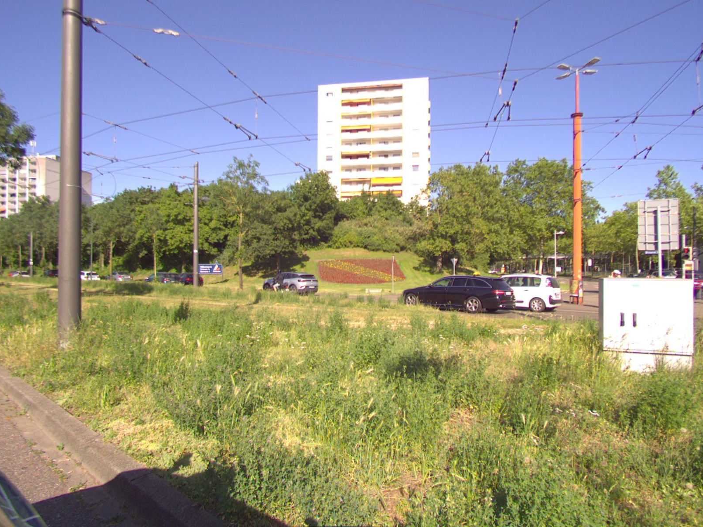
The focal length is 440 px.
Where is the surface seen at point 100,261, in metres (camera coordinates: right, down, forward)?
(-41.22, -0.40, 71.22)

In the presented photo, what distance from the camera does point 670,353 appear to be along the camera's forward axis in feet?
21.1

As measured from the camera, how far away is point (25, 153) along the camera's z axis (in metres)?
15.6

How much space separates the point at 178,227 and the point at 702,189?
57.5 m

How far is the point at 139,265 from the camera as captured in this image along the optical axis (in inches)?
2487

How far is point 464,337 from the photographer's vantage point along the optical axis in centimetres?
871

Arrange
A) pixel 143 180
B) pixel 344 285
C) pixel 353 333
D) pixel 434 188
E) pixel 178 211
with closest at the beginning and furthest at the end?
pixel 353 333 < pixel 143 180 < pixel 344 285 < pixel 434 188 < pixel 178 211

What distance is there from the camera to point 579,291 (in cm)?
1892

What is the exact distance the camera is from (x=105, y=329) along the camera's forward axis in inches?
289

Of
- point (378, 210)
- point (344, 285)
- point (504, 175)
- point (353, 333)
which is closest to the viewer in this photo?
point (353, 333)

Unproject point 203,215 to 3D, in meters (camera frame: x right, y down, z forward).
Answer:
(-18.41, -5.82, 53.95)

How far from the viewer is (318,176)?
5329 cm

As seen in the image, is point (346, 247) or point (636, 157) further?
point (346, 247)

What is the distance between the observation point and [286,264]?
166 feet

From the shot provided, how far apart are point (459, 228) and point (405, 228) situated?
1405cm

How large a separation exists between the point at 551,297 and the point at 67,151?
1775cm

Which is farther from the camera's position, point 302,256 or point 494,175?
point 494,175

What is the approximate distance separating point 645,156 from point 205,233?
47.5 metres

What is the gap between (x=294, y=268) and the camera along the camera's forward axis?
49219 mm

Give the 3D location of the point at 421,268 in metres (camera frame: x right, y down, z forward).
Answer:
(7.81, 0.54, 49.36)

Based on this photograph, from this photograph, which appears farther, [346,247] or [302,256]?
[346,247]

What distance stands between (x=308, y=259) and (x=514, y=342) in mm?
43721

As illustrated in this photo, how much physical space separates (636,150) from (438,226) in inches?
1360
